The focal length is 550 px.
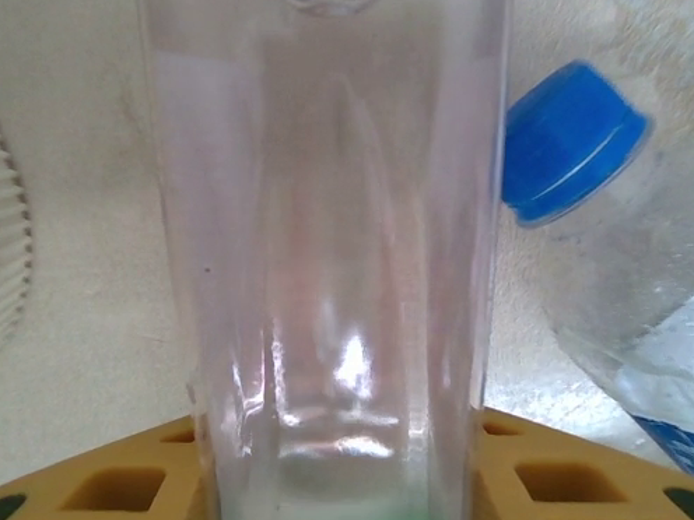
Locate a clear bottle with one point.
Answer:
(339, 178)

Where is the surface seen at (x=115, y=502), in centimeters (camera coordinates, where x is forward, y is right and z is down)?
(7.3, -3.1, 3.2)

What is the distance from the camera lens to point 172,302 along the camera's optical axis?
15.0 cm

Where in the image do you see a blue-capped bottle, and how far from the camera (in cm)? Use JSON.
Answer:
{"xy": [572, 139], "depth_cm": 9.9}

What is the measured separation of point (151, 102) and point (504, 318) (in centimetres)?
10.8

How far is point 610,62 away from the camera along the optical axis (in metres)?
0.130

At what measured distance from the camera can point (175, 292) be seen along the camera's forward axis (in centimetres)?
14.6

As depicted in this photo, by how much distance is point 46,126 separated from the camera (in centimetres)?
14.1

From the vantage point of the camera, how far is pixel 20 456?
6.63 inches

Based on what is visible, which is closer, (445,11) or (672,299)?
(672,299)

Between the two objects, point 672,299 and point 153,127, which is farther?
point 153,127

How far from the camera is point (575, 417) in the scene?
0.156 metres

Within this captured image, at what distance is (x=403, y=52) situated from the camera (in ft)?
0.409

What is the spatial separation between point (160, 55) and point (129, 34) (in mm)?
12

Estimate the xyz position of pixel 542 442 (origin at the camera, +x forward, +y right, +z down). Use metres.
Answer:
(0.076, 0.027, 0.025)

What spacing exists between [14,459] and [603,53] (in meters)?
0.203

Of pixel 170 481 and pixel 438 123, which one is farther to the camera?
pixel 438 123

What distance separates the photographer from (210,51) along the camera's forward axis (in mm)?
127

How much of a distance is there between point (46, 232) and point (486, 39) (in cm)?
12.6
